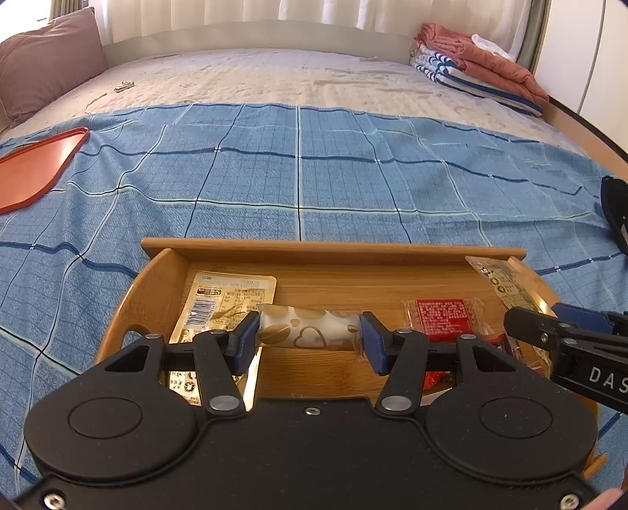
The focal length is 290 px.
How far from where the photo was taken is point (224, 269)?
0.222m

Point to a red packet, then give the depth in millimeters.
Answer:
(442, 318), 203 millimeters

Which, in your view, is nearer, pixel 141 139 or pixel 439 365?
pixel 439 365

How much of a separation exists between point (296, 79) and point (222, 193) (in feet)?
1.837

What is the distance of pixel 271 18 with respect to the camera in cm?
98.6

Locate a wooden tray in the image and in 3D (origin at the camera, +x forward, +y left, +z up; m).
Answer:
(334, 251), at (0.232, -0.016, -0.003)

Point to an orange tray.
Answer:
(35, 165)

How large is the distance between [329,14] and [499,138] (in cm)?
93.4

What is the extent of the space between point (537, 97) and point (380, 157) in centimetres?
109.7

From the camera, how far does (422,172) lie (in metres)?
0.373

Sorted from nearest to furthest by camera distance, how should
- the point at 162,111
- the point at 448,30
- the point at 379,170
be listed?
the point at 379,170
the point at 162,111
the point at 448,30

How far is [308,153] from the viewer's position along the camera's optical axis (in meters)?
0.384

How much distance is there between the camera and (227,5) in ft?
2.996

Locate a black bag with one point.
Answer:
(616, 212)

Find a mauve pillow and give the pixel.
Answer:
(47,59)

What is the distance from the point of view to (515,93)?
85.2 centimetres

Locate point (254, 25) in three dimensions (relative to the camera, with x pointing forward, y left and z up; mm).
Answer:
(1006, 262, 984)

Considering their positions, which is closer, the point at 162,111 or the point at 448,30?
the point at 162,111

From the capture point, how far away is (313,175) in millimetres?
347

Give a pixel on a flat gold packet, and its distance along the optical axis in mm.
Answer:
[224, 294], 207 mm

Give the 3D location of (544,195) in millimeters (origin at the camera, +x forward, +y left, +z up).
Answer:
(391, -405, 90)

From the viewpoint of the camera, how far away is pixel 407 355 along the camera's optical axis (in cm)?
8.4

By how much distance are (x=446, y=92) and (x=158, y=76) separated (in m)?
0.969
